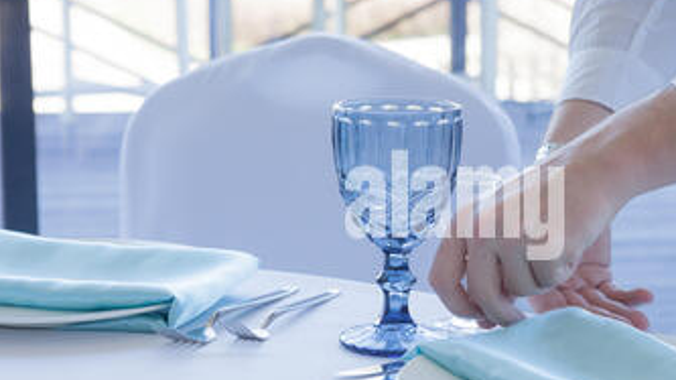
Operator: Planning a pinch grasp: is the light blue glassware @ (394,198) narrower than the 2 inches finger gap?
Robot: No
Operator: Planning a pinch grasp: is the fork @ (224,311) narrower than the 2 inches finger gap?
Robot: Yes
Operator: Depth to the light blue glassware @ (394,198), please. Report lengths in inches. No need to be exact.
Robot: 56 inches
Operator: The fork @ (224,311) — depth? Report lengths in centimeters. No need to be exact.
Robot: 149 centimeters
